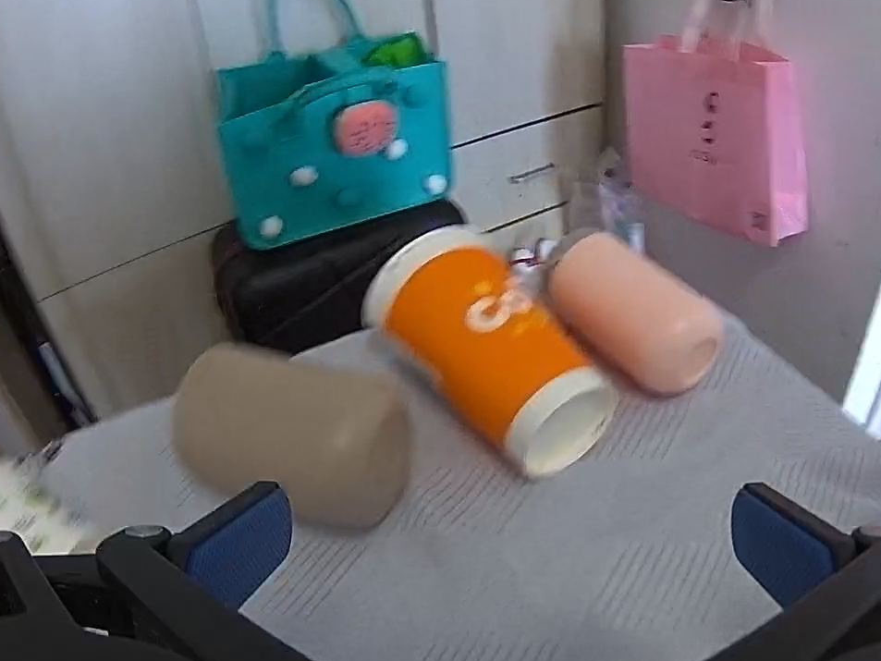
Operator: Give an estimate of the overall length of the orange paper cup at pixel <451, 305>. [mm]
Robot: 152 mm
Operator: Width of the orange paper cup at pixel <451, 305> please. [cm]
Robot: 7.0 cm
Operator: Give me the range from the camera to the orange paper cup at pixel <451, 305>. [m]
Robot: 0.364 m
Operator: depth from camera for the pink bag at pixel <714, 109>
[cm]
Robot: 92.6 cm
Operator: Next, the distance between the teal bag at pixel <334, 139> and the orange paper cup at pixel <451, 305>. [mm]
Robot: 511 mm
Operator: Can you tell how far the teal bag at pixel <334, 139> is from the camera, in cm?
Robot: 79.4 cm
